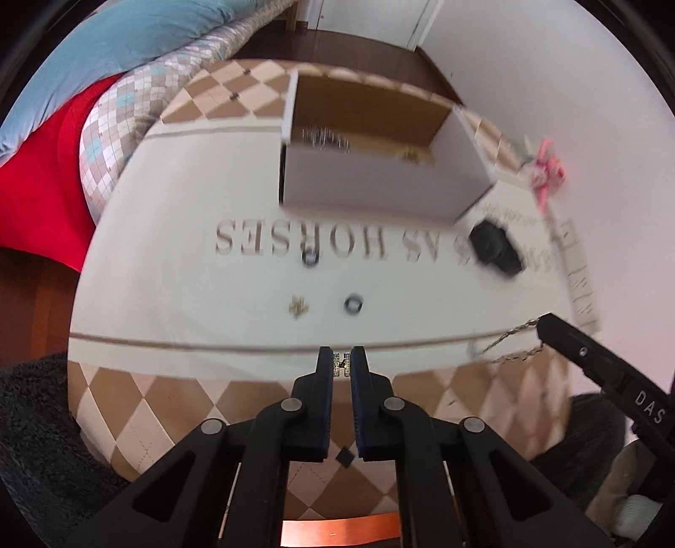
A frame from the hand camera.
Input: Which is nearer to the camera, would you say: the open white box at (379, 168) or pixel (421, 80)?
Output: The open white box at (379, 168) is nearer the lens.
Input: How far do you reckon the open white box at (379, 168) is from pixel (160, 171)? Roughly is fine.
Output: Estimated: 8 in.
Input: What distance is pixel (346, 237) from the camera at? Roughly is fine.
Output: Looks like 9 in.
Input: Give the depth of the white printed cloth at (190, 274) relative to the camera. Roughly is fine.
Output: I'd say 7 in.
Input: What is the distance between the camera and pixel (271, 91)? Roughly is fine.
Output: Maybe 10 in.
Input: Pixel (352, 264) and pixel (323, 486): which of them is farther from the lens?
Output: Pixel (352, 264), I'd say.
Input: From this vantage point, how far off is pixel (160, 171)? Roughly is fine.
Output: Around 8 in.
